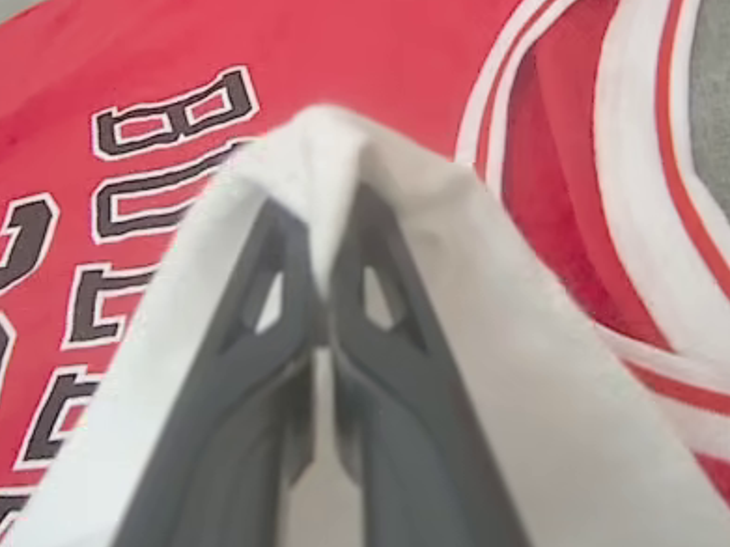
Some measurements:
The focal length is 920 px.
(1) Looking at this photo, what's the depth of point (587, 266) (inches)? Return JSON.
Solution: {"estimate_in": 7.8}
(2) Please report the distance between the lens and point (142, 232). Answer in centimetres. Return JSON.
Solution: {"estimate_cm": 27.2}
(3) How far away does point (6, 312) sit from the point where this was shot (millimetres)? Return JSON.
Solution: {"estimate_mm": 281}
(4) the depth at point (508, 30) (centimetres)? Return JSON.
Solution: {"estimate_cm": 24.3}
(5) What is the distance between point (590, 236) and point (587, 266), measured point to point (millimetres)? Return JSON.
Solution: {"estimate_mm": 7}
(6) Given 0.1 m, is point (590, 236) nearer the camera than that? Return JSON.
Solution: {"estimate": false}
